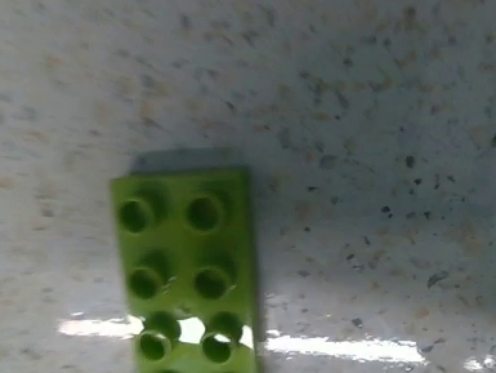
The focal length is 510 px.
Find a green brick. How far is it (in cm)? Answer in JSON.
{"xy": [183, 222], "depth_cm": 11.0}
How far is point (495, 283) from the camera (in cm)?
11.3
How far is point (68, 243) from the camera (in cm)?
13.4
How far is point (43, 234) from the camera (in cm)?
13.5
